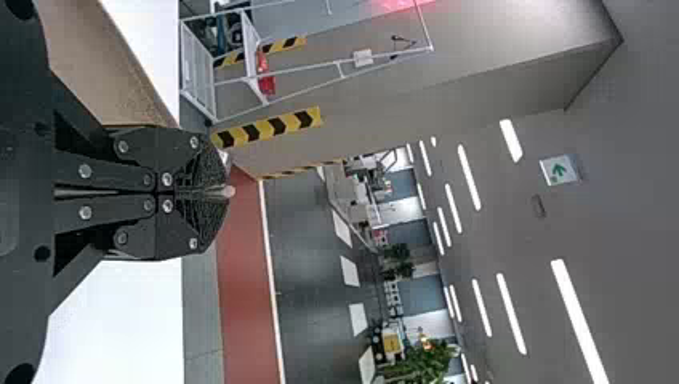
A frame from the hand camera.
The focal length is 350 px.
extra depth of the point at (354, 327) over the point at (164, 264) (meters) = 5.92
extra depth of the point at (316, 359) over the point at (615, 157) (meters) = 1.36
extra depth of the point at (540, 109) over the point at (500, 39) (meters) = 0.55
